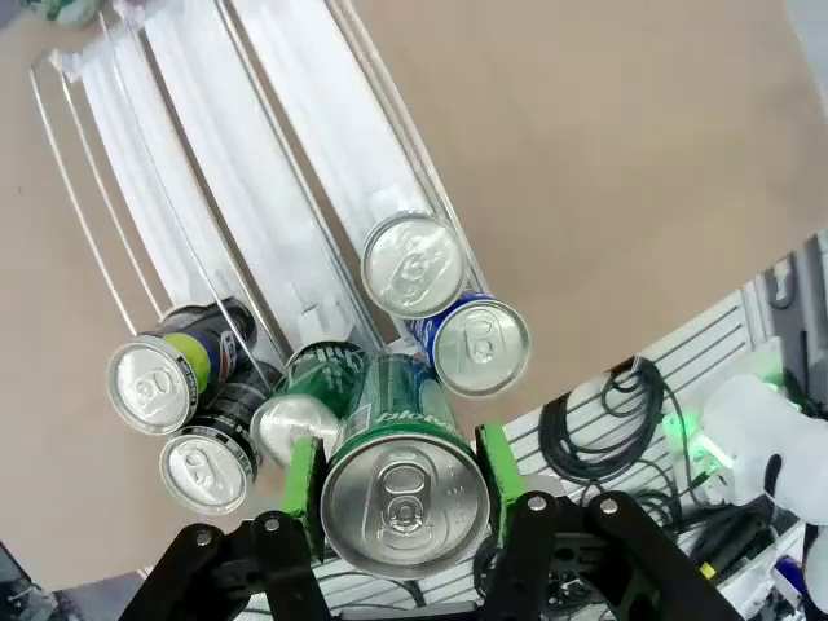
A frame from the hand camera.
(1) Packing a shelf left to right in the order shown in the photo, does the green can seen at x=308, y=404 go in before or after the blue can seen at x=475, y=346?
Solution: before
(2) Spin the picture a full turn in its own plane. Which side of the green can seen at x=308, y=404 is the blue can seen at x=475, y=346 on then, left or right?
Solution: right
